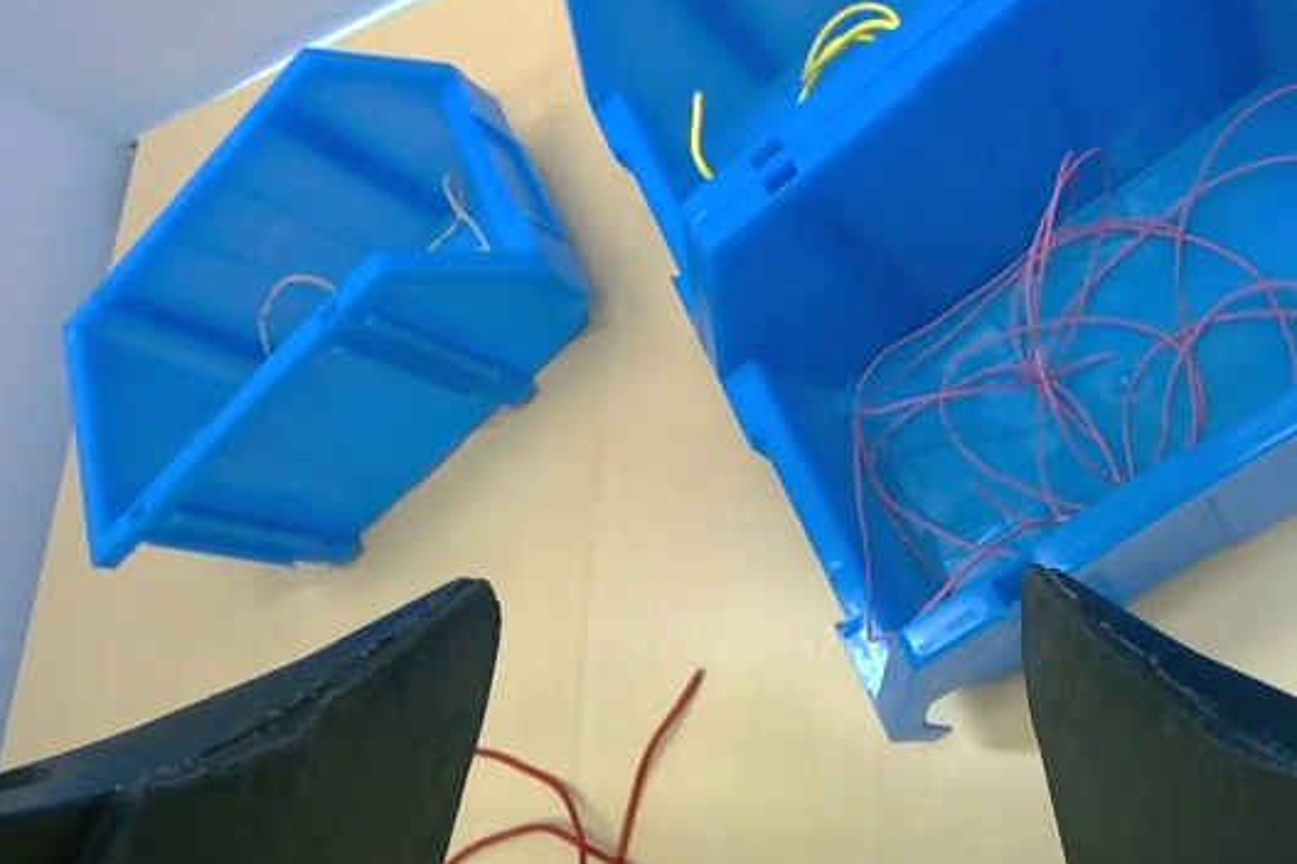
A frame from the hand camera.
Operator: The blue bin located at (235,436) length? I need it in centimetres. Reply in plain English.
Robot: From one end to the other, the blue bin located at (235,436) is roughly 25.4 centimetres.
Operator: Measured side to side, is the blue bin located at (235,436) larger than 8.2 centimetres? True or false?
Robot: True.
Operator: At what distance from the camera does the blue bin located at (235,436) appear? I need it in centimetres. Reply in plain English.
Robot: From the viewpoint of this photo, the blue bin located at (235,436) is 40.4 centimetres away.
